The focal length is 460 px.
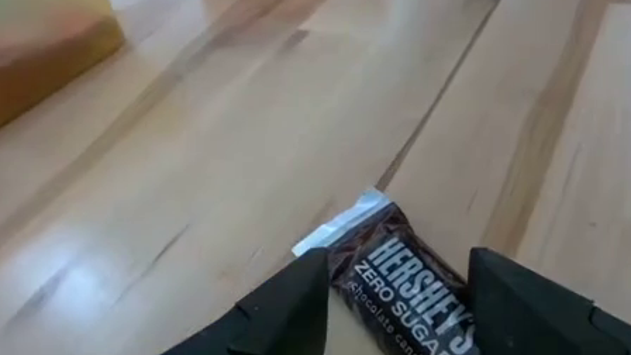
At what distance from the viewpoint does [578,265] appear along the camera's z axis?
0.109m

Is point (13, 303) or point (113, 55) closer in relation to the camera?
point (13, 303)

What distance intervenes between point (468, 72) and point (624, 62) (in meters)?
0.054

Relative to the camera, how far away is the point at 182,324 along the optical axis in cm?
12.9

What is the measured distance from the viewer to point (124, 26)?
0.918 ft

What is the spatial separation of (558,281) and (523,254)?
0.011 meters

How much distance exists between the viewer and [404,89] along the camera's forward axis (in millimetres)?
173

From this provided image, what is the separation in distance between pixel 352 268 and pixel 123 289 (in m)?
0.074

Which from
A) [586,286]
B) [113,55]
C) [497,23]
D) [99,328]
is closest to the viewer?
[586,286]

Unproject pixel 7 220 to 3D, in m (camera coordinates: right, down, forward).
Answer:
(-0.115, 0.016, 0.182)

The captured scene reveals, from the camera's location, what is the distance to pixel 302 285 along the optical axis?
0.084m

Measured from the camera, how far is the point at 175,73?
0.740 ft

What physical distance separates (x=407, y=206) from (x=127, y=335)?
8.8cm

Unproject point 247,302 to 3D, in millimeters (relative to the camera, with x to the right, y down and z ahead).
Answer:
(-11, 21, 77)

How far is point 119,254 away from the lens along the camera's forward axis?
0.155m

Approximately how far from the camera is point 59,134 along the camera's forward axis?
21.5 centimetres

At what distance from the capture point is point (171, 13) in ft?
0.906

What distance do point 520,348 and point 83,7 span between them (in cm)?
24.8

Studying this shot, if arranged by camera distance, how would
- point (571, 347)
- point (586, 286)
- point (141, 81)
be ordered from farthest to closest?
point (141, 81) → point (586, 286) → point (571, 347)

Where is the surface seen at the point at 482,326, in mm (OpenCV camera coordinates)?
(35, 31, 92)

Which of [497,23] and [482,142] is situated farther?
[497,23]

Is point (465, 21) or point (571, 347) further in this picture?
point (465, 21)

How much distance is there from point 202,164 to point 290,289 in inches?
4.07
